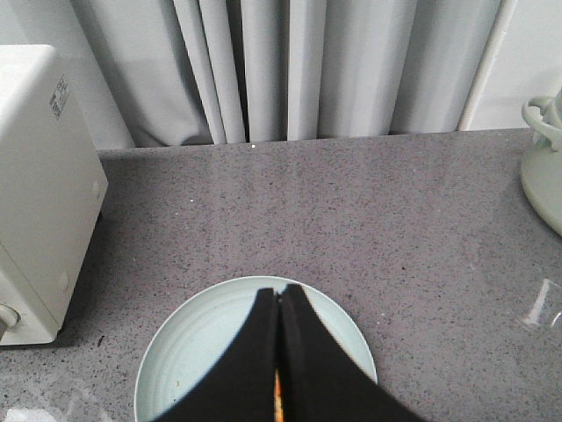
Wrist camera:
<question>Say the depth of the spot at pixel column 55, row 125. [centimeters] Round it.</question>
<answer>Estimated at 38 cm.</answer>
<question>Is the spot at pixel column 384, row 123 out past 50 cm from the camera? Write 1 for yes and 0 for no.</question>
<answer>1</answer>
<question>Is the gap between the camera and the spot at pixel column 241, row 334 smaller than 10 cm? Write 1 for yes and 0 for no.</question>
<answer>1</answer>
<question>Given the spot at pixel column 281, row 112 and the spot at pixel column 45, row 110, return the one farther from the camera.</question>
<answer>The farther one is the spot at pixel column 281, row 112.</answer>
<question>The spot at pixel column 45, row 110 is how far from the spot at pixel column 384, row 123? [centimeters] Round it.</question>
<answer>Approximately 45 cm.</answer>
